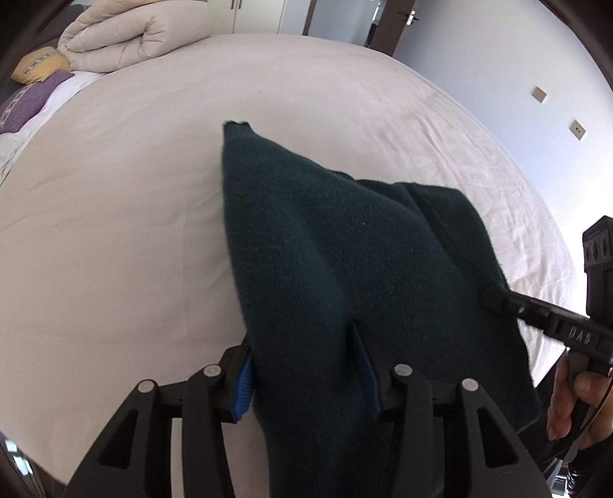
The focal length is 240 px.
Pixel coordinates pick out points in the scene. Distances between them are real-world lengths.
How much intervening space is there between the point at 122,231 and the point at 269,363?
0.167 meters

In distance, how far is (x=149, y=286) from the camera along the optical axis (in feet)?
0.468

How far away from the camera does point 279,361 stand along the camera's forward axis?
9.2cm

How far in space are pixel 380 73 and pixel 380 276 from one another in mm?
753

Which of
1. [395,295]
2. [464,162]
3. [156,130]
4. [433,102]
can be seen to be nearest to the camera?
[395,295]

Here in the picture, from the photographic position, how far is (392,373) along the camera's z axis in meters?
0.073

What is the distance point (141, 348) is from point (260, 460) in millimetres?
106

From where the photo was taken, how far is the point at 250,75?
0.347 metres

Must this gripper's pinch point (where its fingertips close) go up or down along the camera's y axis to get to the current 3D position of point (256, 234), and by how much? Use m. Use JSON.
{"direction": "up", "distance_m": 0.048}

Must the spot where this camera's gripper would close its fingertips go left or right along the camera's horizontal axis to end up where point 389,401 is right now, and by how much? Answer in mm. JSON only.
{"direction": "right", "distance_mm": 28}

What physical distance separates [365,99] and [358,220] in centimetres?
39.4

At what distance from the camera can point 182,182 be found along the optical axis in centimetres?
19.1

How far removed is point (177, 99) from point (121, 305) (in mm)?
333

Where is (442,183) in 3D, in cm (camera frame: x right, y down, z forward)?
(20.0, -11.6, 28.6)

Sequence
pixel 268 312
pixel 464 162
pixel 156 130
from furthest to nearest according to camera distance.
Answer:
pixel 464 162 > pixel 156 130 > pixel 268 312

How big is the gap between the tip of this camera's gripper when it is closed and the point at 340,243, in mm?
51

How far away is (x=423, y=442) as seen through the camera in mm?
43

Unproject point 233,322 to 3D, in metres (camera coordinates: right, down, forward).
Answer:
(-0.047, 0.039, 0.146)

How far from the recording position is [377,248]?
14.2cm

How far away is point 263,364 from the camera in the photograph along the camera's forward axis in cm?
9.2

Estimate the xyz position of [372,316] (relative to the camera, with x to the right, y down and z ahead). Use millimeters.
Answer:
(39, 31, 130)

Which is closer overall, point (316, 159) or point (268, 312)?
point (268, 312)

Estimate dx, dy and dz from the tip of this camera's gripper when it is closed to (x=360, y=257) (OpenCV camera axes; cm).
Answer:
(3.3, -3.8, 0.7)

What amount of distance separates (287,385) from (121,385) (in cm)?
11.9

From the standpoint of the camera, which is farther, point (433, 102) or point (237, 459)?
point (433, 102)

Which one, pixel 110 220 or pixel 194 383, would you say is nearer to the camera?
pixel 194 383

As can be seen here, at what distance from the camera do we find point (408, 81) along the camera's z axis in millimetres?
573
